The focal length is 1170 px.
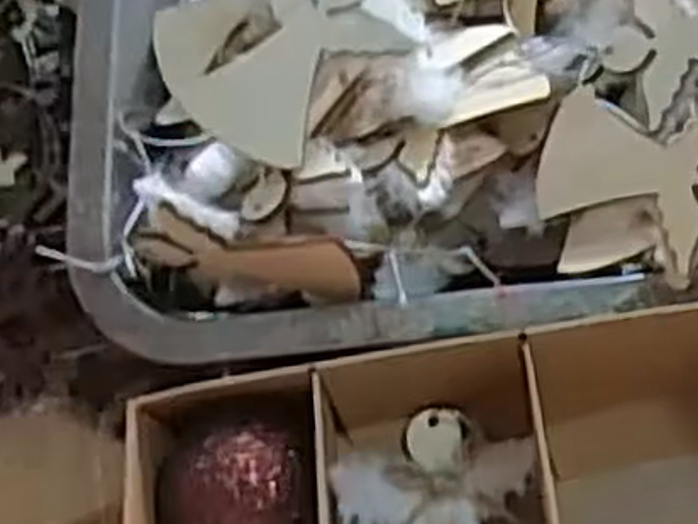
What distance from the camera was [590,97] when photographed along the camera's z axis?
331mm

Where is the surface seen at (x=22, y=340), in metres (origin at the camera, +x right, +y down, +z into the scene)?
(-0.095, 0.022, 0.383)

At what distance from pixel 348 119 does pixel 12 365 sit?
12.8 centimetres

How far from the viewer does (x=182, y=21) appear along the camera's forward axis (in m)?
0.381

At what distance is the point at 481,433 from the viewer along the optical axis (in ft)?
1.016

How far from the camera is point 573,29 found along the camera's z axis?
348mm

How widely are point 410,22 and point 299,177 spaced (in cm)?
5.3

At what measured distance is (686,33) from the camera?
1.074 feet

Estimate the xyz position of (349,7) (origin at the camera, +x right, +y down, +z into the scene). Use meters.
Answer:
(0.001, -0.072, 0.331)

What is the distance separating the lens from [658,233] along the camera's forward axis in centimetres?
31.3

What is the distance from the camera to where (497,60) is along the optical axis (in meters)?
0.351

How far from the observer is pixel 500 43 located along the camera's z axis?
1.172 feet

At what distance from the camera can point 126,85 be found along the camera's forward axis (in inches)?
14.50

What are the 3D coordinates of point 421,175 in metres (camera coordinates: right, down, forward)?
(0.020, -0.024, 0.325)
